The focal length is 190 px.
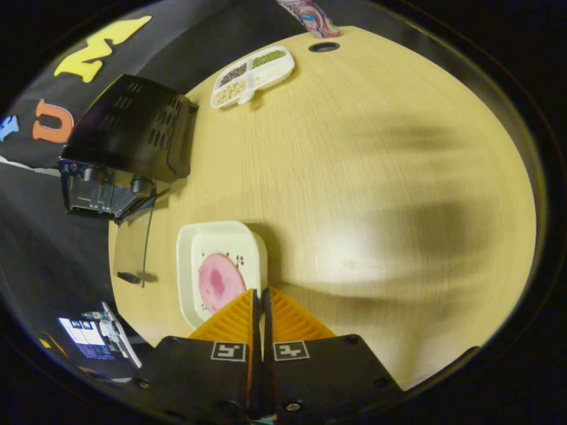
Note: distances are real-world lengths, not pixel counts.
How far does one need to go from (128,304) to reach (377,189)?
71.8 centimetres

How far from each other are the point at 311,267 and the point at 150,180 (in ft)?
0.79

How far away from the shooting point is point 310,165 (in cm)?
17.0

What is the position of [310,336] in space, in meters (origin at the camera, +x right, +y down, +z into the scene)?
(0.016, 0.070, 0.075)

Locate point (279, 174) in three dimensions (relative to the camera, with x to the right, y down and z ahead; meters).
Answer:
(-0.003, -0.043, 0.185)

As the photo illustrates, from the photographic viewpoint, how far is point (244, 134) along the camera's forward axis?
0.22 metres

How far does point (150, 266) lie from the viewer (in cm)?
29.7

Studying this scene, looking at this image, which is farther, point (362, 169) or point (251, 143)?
point (251, 143)

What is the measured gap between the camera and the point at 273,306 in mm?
110

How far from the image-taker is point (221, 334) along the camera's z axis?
7.3 cm

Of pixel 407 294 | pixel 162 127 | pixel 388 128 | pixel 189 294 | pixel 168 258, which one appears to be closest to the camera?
pixel 407 294

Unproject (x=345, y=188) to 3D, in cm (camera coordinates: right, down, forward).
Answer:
(5.2, -2.3, 15.2)

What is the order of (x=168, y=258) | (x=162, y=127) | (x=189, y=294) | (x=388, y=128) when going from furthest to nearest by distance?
(x=168, y=258), (x=162, y=127), (x=189, y=294), (x=388, y=128)

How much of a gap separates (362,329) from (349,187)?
13.6 centimetres

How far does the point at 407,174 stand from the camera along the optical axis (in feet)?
0.42

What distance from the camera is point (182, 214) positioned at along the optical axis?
260 millimetres

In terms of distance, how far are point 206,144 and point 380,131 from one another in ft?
0.80

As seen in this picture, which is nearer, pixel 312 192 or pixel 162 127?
pixel 312 192

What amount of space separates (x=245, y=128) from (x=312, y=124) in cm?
9.3

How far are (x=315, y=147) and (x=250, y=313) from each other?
16.5 cm

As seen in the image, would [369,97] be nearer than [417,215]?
No

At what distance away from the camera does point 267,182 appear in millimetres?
191

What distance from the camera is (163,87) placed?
9.02 inches
